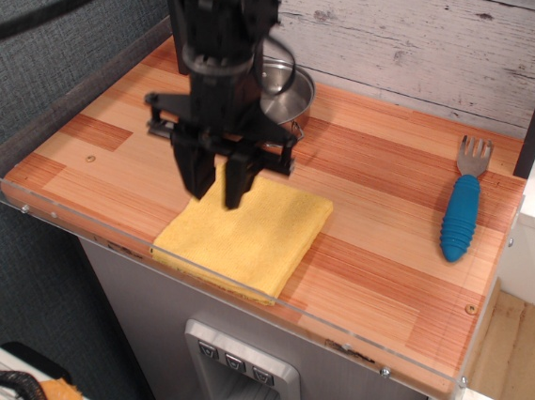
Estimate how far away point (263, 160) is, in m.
0.364
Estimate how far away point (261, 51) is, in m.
0.355
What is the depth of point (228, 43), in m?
0.308
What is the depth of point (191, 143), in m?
0.364
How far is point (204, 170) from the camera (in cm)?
39.8
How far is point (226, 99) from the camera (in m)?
0.334
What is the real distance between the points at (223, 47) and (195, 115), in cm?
5.7
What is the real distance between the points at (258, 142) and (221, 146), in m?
0.026
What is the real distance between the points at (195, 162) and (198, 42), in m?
0.091
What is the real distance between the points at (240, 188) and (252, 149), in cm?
3.1
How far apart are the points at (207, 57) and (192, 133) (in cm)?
6.6
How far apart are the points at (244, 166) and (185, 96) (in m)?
0.061
